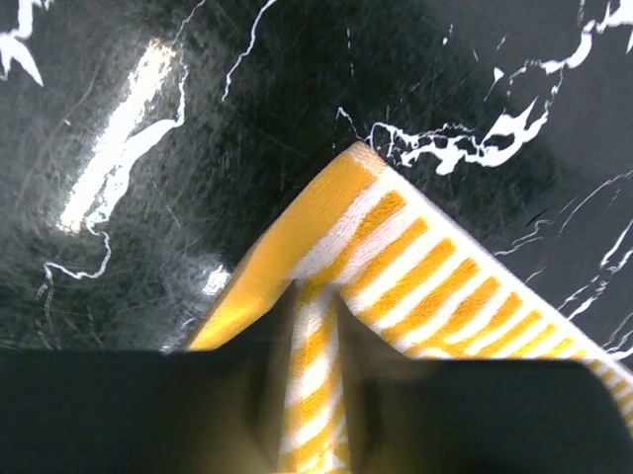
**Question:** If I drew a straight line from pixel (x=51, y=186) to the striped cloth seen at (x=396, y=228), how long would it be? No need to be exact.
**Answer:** 116 millimeters.

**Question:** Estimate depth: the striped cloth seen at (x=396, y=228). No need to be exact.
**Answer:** 143 millimeters.

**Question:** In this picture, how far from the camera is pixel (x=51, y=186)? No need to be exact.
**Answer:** 120 millimeters.

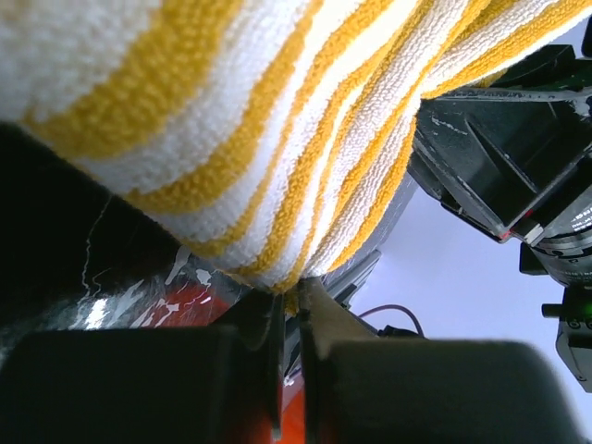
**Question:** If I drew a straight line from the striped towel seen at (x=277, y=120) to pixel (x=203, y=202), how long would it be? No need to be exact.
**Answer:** 23 millimeters.

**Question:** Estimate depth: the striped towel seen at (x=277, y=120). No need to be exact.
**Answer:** 76 millimeters.

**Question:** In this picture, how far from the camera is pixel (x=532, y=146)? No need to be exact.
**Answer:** 164 millimeters.

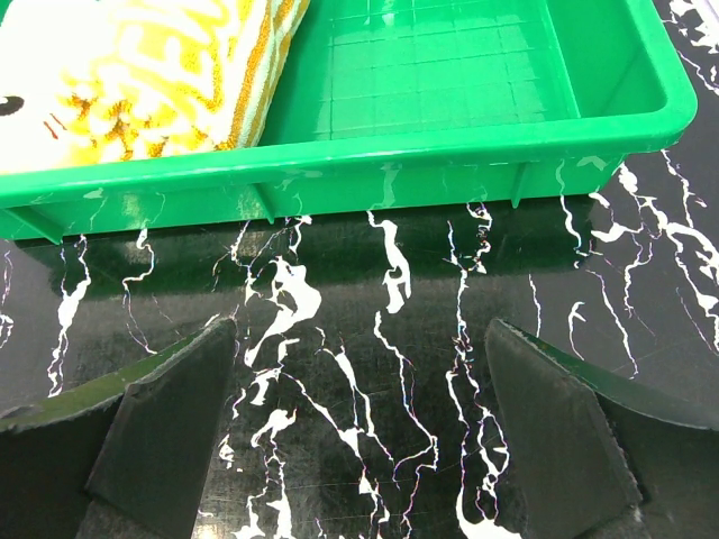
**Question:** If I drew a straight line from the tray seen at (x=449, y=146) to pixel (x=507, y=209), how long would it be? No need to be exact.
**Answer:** 71 millimeters.

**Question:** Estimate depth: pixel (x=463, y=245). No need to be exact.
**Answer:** 224 millimeters.

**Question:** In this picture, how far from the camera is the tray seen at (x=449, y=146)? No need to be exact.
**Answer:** 175 millimeters.

